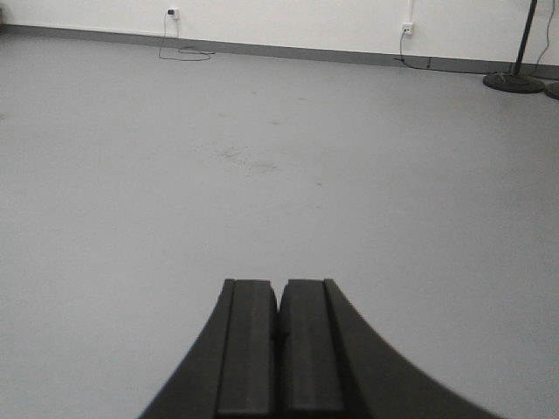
[request] Out of pixel <70, 134> and pixel <248, 194>, which is closer in?
[reply] pixel <248, 194>
[request] How far is pixel <188, 80> from where the picture was taken?
[reply] 10.4 feet
[request] Depth estimate for pixel <445, 99>, please.
[reply] 9.2 feet
[request] Which is further off, pixel <486, 94> or pixel <210, 341>?
[reply] pixel <486, 94>
[request] From this vantage point, how far off is pixel <28, 202>?
[reply] 5.8 feet
[request] how far pixel <486, 94> from pixel <210, 341>
[reply] 10.4 feet
